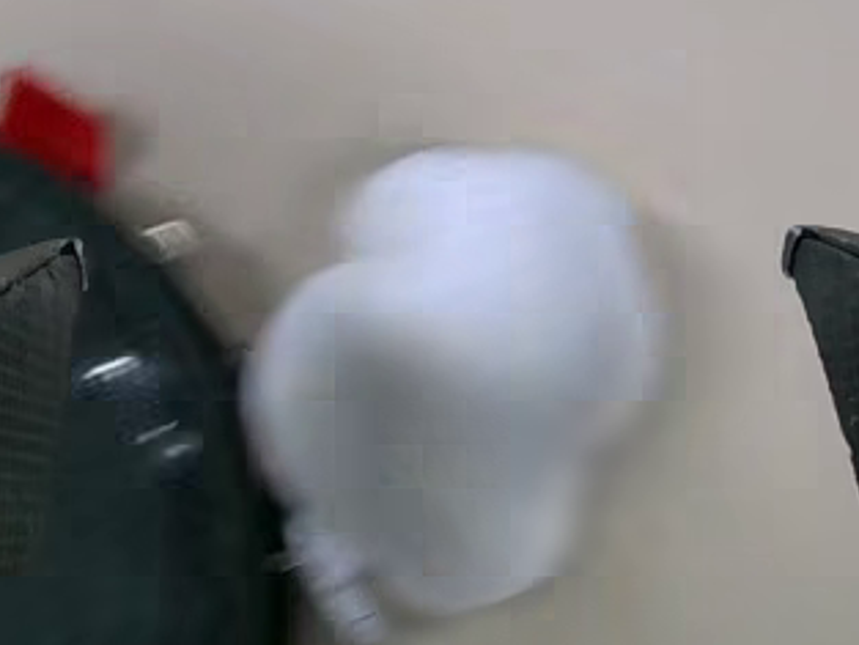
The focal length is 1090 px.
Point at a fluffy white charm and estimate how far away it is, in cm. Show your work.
Location: (440, 385)
Edge pixels: (283, 307), (589, 468)
Span in pixels = sqrt((589 - 283)**2 + (468 - 307)**2) = 346 px
Physical span ~ 5.9 cm
Depth = focal length * physical span / span in pixels = 1090 * 5.9 / 346 = 18.6 cm
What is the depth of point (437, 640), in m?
0.171
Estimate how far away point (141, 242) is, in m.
0.195
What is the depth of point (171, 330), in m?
0.186
